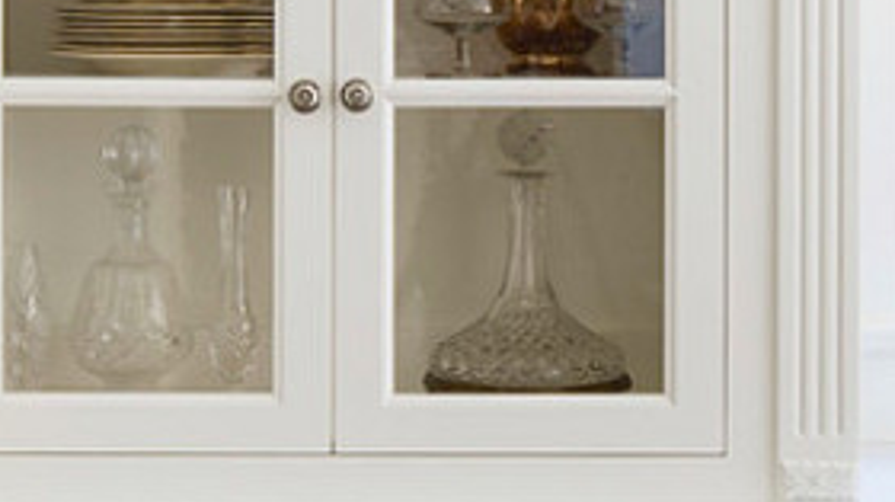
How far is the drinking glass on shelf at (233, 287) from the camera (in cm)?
220.9
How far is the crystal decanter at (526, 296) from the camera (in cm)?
220.7
